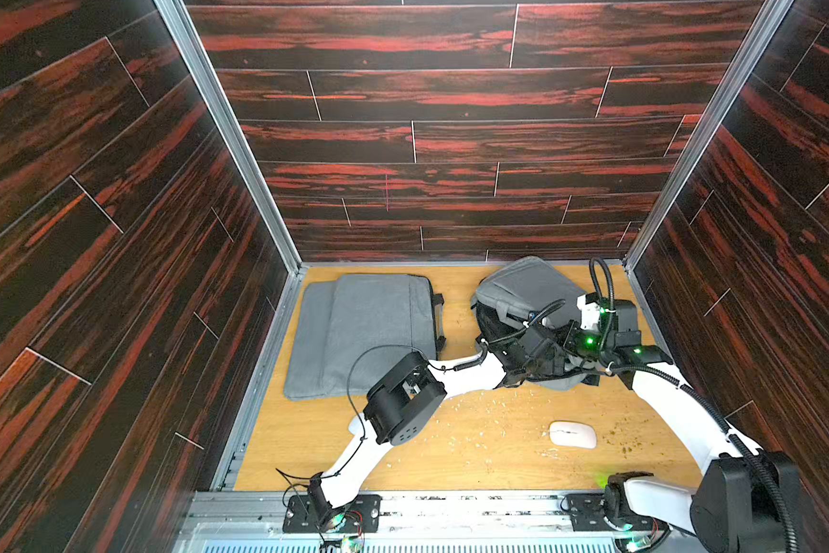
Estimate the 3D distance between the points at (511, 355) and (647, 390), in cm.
26.2
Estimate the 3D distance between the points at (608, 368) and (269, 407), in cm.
81.9
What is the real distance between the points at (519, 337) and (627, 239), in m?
0.691
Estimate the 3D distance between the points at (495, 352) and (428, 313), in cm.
36.7
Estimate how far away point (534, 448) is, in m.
0.841
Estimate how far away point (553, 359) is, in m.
0.823
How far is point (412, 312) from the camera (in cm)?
103.2
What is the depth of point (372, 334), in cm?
95.5
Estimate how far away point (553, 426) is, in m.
0.863
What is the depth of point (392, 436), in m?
0.537
